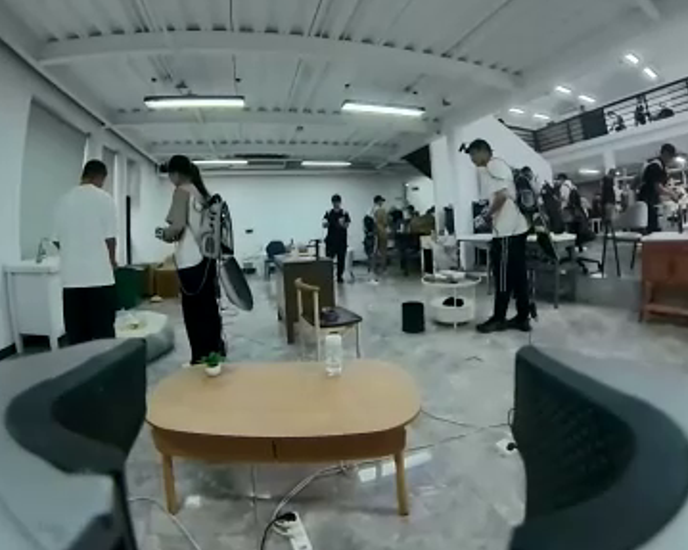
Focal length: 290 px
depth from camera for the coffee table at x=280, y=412 0.95 m
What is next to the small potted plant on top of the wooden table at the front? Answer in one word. Bottle
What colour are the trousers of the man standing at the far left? Black
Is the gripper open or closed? The gripper is open, with its two jaws wide apart.
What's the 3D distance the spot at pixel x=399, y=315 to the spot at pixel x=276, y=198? 3.04 m
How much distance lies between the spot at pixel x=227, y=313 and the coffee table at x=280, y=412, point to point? 3.01 m
